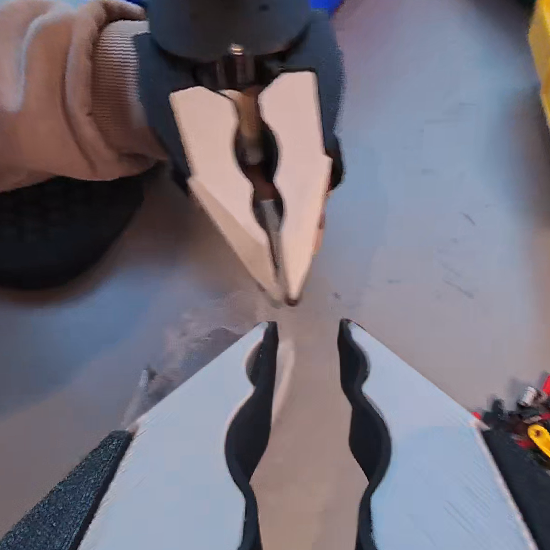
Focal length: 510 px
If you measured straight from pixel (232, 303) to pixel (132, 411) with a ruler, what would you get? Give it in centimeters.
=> 8.8 cm
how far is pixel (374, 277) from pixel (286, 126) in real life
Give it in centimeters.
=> 11.7 cm
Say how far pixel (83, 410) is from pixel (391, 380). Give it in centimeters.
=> 23.3 cm
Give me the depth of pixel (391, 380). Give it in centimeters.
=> 10.5 cm
